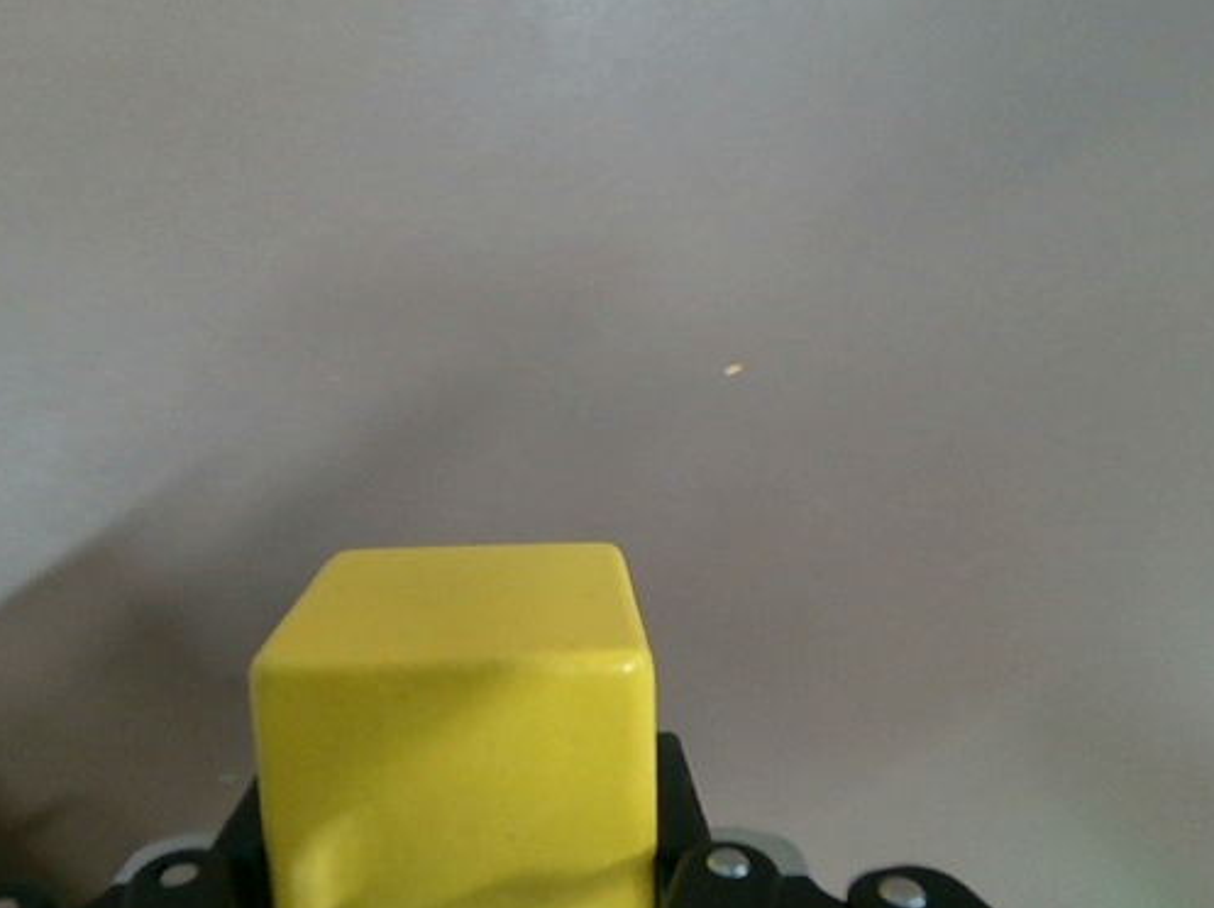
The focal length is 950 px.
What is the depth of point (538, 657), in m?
0.12
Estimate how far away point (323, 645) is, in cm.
12.0
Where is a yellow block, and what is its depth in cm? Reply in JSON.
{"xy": [455, 696], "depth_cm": 11.4}
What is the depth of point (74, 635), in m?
0.43
